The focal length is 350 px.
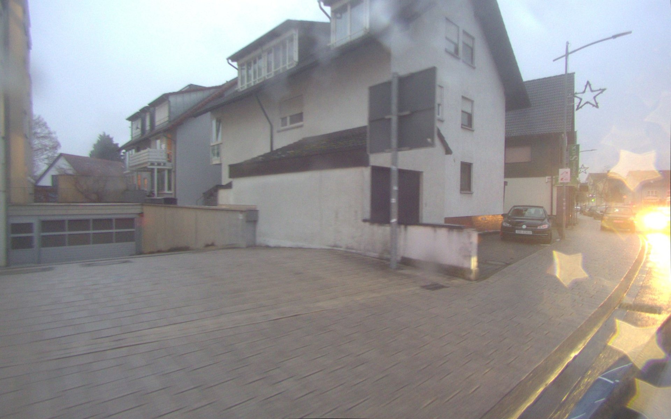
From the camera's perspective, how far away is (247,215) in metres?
11.5

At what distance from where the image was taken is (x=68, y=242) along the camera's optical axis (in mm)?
18486

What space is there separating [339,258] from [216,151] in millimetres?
16075

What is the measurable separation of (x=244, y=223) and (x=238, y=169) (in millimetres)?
2055

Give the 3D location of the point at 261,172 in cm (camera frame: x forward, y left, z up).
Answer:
(1142, 230, 104)

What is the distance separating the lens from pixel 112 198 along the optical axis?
954 inches

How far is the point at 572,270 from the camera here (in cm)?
798

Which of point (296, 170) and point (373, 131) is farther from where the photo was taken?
point (296, 170)

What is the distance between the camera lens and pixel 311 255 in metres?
8.06

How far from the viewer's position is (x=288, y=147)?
13.2 m

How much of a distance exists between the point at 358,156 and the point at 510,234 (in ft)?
27.6

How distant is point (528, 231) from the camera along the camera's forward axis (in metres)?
13.3

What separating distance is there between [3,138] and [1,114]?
3.99ft

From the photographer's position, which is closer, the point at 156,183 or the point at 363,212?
the point at 363,212

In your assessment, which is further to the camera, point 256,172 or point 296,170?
point 256,172

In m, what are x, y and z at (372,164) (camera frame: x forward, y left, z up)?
(8.84, -1.07, 1.01)

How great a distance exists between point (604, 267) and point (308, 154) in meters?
7.98

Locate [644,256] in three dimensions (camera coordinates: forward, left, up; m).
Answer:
(10.79, -9.74, -1.53)

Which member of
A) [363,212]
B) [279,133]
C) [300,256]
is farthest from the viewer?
[279,133]

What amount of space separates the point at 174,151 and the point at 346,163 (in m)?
20.3

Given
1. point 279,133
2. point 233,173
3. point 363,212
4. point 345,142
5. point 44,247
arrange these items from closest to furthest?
point 363,212 → point 345,142 → point 233,173 → point 279,133 → point 44,247

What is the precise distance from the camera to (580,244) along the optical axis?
1303 centimetres

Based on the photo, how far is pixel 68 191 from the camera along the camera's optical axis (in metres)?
22.6
